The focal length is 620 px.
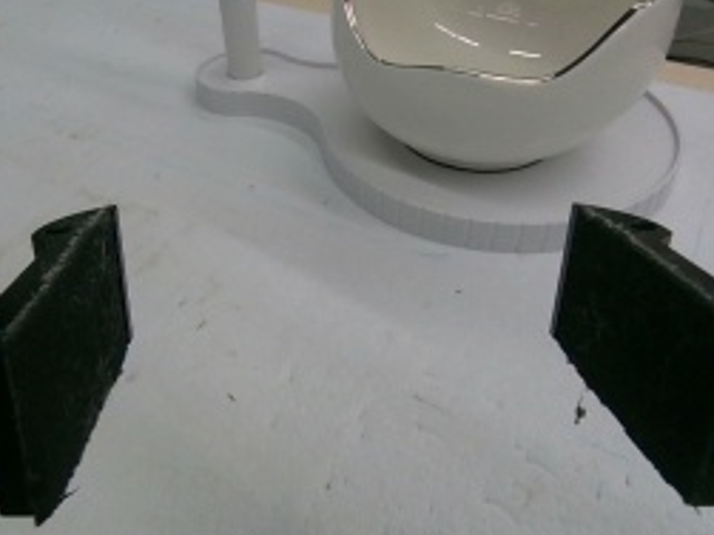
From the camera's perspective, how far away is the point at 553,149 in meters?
0.256

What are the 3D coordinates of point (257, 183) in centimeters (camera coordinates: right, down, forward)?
(-4.8, -4.0, 29.6)

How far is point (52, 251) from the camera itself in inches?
3.48

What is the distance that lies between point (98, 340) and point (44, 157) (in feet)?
0.857

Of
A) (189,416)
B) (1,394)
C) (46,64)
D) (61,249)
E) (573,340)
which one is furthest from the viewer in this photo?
(46,64)

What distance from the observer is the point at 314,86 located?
1.118ft

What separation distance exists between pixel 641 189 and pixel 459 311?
103 millimetres

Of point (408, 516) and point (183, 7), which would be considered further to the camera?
point (183, 7)

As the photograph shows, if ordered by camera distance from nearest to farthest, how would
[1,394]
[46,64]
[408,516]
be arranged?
[1,394] → [408,516] → [46,64]

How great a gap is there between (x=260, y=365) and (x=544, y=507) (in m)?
0.100

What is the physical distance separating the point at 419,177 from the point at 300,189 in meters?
0.056

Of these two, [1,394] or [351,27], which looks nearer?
[1,394]

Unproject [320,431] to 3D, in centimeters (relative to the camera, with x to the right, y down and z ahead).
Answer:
(-1.2, 5.2, 19.7)

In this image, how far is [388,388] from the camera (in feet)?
0.688

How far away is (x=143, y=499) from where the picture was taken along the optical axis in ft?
0.585

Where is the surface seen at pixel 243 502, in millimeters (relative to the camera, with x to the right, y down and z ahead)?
(-34, 69, 179)

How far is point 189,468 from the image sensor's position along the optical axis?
186 millimetres

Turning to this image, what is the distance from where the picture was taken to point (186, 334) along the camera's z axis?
8.87 inches

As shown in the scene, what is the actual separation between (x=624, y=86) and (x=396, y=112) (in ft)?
0.273

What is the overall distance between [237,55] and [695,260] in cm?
24.5

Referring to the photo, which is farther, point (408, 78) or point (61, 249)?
point (408, 78)

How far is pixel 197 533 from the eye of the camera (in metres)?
0.171

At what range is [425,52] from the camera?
298 mm
